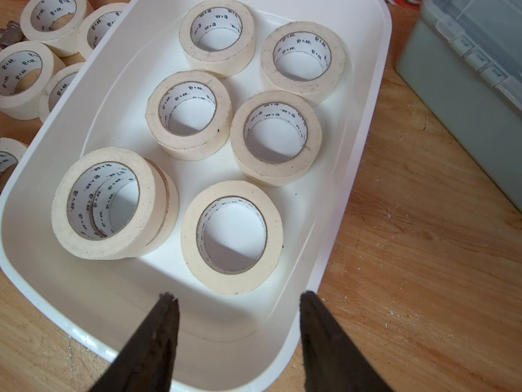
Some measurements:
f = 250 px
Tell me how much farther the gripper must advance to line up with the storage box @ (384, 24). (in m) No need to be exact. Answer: 0.27 metres
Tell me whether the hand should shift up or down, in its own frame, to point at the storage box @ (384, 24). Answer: Up
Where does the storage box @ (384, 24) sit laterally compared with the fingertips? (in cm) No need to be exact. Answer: Right: 17 centimetres
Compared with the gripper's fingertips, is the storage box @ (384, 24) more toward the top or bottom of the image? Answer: Top
